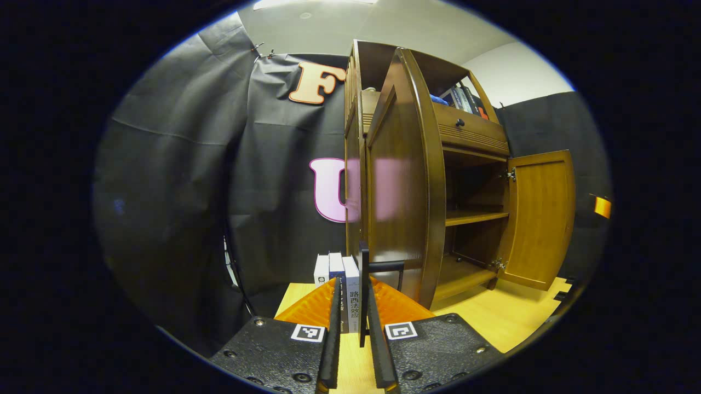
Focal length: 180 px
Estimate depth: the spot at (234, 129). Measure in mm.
404
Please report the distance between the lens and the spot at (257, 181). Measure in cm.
51.7
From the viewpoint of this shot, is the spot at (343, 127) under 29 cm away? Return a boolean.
False
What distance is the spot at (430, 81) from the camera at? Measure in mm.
617
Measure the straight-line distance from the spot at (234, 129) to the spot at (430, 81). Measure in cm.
90.0
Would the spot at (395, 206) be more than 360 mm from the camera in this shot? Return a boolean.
False
